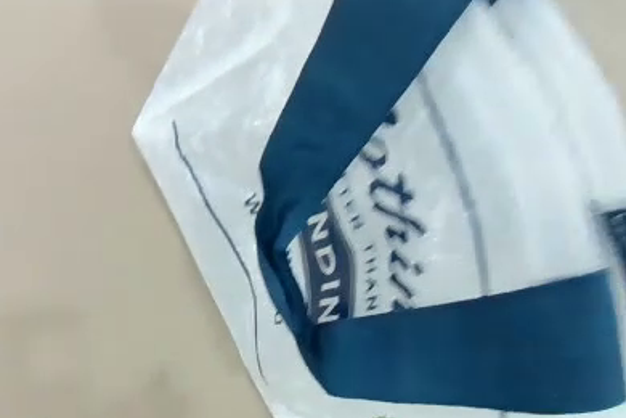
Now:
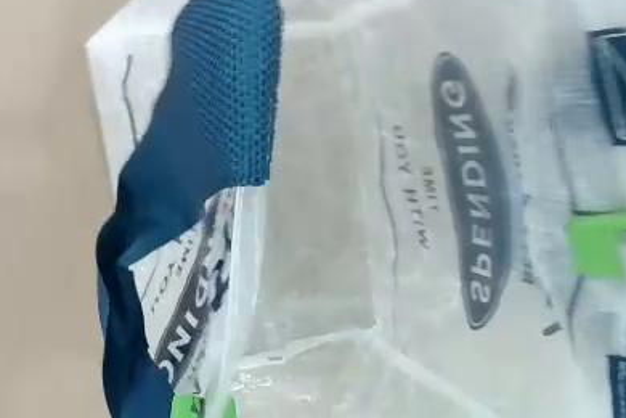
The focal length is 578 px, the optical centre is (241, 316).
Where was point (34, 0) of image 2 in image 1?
[73, 97]
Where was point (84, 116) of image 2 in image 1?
[143, 186]
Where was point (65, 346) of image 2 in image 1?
[172, 399]
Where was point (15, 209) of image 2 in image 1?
[99, 282]
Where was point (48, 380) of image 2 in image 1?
out of view
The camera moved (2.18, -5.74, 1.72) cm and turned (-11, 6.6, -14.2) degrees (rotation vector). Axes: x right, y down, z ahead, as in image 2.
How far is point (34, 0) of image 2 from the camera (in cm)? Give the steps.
Match in image 1: (73, 97)
Lens distortion: too large to triangulate
Estimated depth: about 32.6 cm
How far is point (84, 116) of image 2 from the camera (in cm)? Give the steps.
Match in image 1: (143, 186)
Lens distortion: too large to triangulate
Estimated depth: about 35.1 cm
